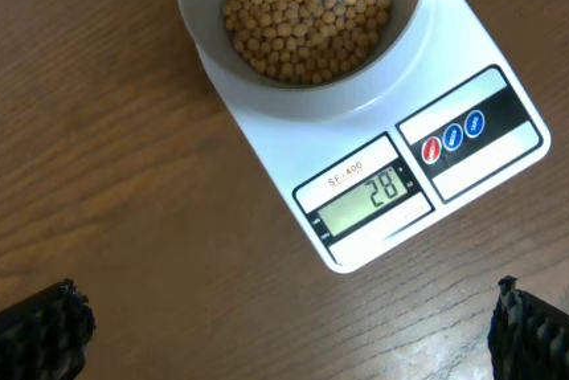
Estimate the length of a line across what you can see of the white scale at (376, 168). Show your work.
Actual size ≈ 15.0 cm
Edge pixels: (266, 167), (486, 33)
Size in the image = √((486 - 266)² + (167 - 33)²) = 258 px
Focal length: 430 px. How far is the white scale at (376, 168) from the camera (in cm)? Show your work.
Distance from the camera = focal length · actual size / size in the image = 430 · 15.0 / 258 = 25.0 cm
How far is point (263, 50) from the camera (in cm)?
23.4
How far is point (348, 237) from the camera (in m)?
0.26
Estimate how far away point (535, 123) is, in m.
0.25
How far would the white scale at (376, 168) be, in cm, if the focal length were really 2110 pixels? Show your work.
Distance from the camera = focal length · actual size / size in the image = 2110 · 15.0 / 258 = 122.7 cm
